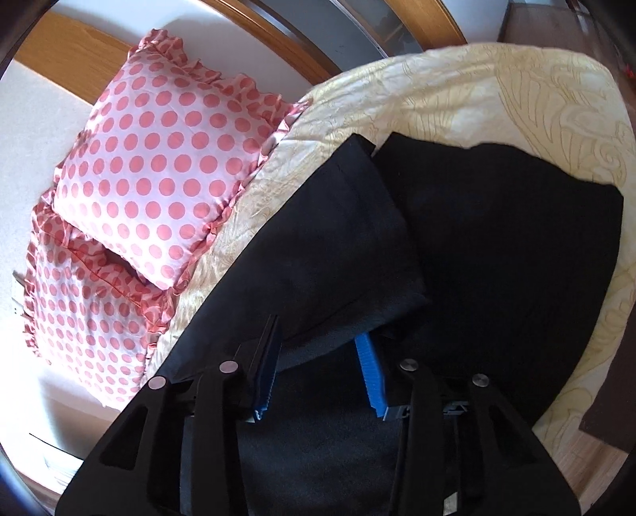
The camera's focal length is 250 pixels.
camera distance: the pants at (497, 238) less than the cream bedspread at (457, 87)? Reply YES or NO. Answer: YES
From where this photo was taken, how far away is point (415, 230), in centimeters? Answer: I'd say 12.1 cm.
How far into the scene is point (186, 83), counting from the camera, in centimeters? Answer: About 29.1 cm from the camera.
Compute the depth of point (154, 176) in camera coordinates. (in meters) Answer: 0.309 m.
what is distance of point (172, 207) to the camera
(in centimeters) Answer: Depth: 33.6 cm.
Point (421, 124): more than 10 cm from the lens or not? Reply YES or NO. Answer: YES
